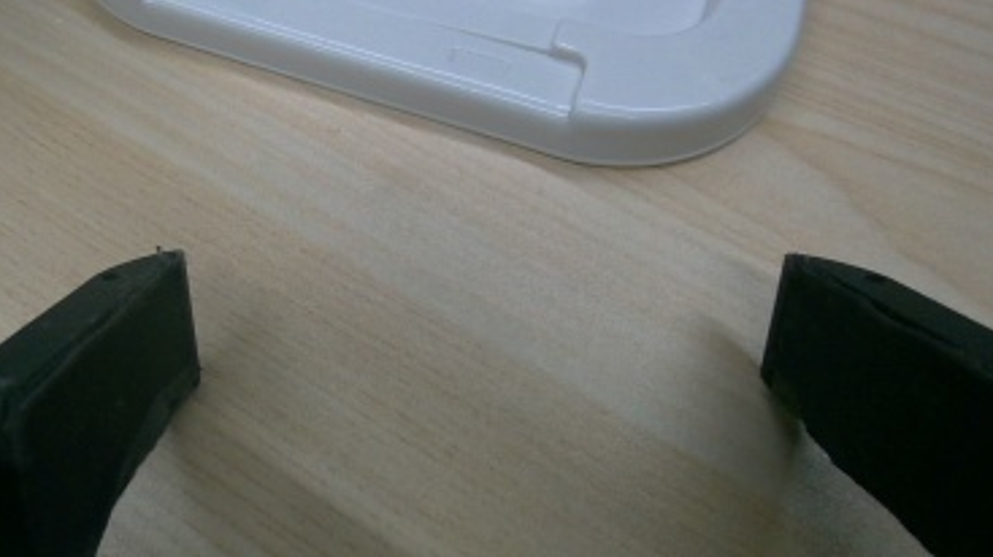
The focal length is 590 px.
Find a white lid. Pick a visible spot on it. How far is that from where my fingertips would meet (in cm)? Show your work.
Where the fingertips would meet: pixel (473, 266), depth ≈ 11.2 cm
White lid: pixel (464, 4), depth ≈ 12.5 cm
Forward = object depth - fingertip depth = 12.5 - 11.2 = 1.3 cm
Right of the fingertips ≈ -0.1 cm
Down from the fingertips ≈ -5.5 cm
Distance = √(forward² + right² + down²) = √(1.3² + (-0.1)² + (-5.5)²) = 5.7 cm
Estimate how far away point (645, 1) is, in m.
0.13
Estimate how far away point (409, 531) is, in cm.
8.6
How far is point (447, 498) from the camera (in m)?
0.09
